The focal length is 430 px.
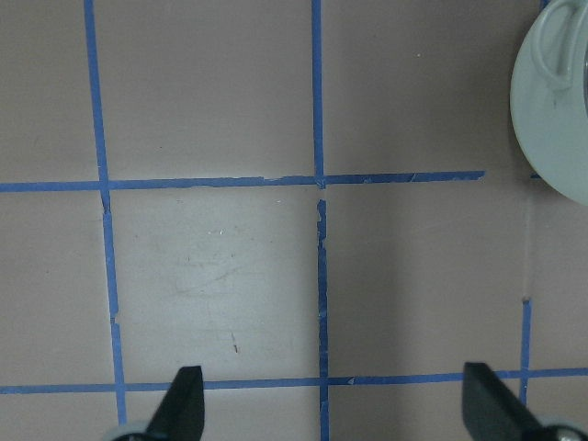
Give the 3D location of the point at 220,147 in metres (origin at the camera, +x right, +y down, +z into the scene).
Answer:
(-0.087, -0.077, 0.459)

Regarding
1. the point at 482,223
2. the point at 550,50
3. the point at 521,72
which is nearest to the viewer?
the point at 550,50

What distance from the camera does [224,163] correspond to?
1.514 feet

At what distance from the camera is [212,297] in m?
0.482

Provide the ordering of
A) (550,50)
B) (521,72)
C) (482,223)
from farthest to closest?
1. (482,223)
2. (521,72)
3. (550,50)

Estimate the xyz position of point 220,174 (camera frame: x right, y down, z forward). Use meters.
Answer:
(-0.087, -0.049, 0.463)

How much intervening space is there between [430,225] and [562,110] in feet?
0.550

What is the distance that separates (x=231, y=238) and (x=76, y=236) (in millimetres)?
170

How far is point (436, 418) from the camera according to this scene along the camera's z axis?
1.663ft

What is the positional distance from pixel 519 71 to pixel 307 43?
216mm

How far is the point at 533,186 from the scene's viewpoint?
46.8 cm

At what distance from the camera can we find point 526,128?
1.428 ft

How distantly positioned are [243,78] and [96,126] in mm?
162

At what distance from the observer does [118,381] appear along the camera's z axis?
494mm

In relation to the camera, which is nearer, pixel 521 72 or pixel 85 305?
pixel 521 72

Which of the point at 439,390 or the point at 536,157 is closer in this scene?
the point at 536,157

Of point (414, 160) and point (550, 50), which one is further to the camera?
point (414, 160)

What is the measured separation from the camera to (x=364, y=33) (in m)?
0.444

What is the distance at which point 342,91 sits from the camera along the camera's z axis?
0.452m

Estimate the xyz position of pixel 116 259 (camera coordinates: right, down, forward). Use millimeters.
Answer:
(-204, 44, 474)

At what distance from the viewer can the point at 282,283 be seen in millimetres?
480

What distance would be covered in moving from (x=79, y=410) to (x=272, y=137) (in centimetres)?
38.7

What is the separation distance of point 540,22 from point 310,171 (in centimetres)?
24.2
